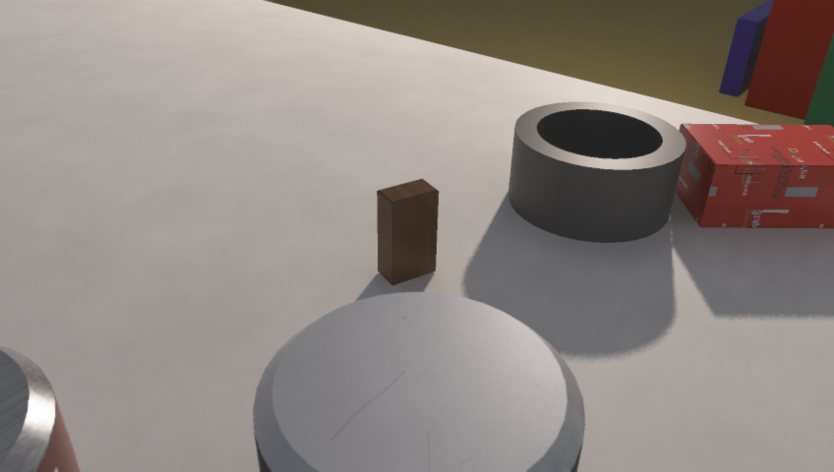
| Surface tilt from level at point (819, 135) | 0° |
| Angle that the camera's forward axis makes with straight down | 58° |
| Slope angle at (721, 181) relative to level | 90° |
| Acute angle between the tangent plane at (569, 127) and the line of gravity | 0° |
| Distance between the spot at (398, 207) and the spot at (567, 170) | 4 in |
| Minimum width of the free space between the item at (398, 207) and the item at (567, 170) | 3 in |
